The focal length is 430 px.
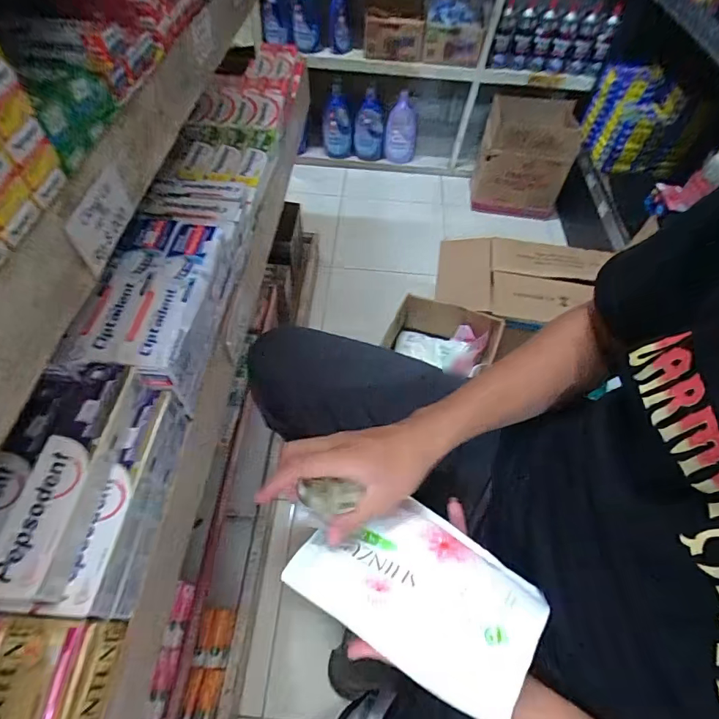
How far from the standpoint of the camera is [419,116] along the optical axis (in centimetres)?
172.2

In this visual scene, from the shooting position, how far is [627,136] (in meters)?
1.298

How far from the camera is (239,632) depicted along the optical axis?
0.813 meters

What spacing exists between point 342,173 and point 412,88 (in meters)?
0.405

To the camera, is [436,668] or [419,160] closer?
[436,668]

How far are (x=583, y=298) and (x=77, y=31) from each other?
1.123 m

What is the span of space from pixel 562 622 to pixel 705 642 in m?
0.129

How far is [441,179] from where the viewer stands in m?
1.813

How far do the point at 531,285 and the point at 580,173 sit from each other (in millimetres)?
618

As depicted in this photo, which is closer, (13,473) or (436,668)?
(436,668)

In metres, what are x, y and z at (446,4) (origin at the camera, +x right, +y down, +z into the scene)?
(0.295, -1.197, 1.462)

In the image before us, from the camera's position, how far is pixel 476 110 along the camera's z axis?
1619 millimetres

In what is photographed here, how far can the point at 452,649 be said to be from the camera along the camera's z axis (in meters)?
0.318

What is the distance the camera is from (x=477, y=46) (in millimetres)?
1476

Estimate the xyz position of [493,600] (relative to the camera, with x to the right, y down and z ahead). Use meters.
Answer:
(0.102, 0.183, 0.330)

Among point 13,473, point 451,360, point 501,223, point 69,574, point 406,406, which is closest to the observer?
point 69,574

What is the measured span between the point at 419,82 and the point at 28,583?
71.58 inches

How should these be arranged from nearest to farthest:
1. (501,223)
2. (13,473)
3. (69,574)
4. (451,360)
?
(69,574)
(13,473)
(451,360)
(501,223)

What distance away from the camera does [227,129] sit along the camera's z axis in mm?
801

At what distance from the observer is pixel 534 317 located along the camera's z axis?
109.5 centimetres

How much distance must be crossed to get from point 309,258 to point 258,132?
65.3cm

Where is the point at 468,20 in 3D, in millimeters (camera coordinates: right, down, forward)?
(347, -1082, 1384)

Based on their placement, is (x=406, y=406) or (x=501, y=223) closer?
(x=406, y=406)
